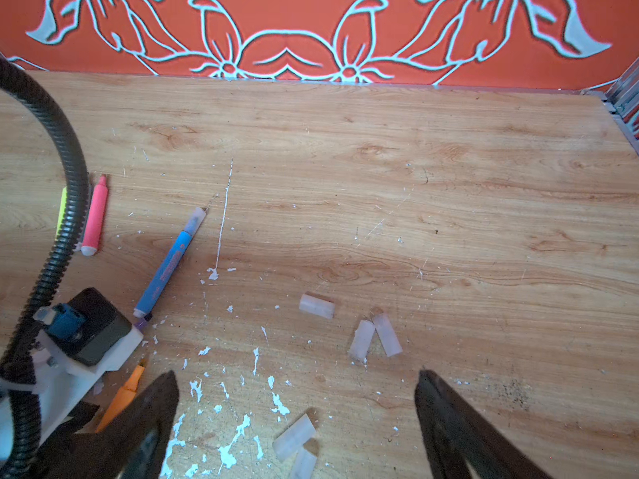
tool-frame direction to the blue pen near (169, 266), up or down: Down.
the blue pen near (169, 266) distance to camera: 30.4 centimetres.
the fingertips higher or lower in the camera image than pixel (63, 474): Higher.
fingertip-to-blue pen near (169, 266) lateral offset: 14.1 centimetres left.
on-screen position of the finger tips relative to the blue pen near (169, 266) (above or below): Below.
